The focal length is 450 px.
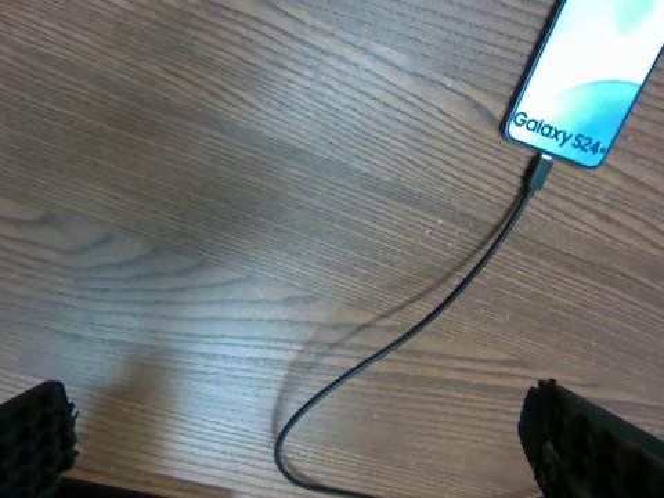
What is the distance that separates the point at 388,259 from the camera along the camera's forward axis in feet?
1.037

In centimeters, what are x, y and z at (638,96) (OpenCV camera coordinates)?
(19.8, -10.0, 31.1)

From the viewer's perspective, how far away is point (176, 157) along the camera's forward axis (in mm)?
267

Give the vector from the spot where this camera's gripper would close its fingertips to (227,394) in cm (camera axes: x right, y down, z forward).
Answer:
(-6.8, 7.5, 23.4)

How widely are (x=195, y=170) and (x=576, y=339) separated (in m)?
0.315

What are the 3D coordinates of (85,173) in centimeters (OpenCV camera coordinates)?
(-15.0, -4.6, 25.9)

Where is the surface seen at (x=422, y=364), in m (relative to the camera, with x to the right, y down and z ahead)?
(0.068, 0.088, 0.351)

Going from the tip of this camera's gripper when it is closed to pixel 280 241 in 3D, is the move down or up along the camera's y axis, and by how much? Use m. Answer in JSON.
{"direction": "up", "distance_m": 0.039}

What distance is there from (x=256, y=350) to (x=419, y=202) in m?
0.154

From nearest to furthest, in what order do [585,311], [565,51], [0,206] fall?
[0,206] → [565,51] → [585,311]

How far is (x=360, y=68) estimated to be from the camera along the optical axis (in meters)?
0.271

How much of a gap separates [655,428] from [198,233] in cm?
42.5

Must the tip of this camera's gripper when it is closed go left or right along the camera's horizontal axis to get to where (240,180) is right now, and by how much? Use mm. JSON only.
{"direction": "left", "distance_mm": 48}

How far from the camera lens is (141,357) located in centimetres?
30.6

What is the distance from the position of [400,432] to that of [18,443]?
1.112 ft

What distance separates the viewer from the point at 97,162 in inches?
10.19

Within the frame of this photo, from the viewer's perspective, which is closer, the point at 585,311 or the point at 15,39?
the point at 15,39

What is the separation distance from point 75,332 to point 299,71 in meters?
0.226

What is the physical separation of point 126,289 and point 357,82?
19.9 centimetres

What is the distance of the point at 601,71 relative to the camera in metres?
0.290

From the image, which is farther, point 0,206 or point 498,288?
point 498,288

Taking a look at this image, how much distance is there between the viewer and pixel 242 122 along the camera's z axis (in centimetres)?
26.8

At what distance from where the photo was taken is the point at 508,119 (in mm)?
293

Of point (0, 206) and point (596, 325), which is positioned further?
point (596, 325)

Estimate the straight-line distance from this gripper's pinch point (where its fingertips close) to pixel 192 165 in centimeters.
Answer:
21.0

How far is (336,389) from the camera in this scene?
1.131ft

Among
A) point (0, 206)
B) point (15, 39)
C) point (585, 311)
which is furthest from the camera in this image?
point (585, 311)
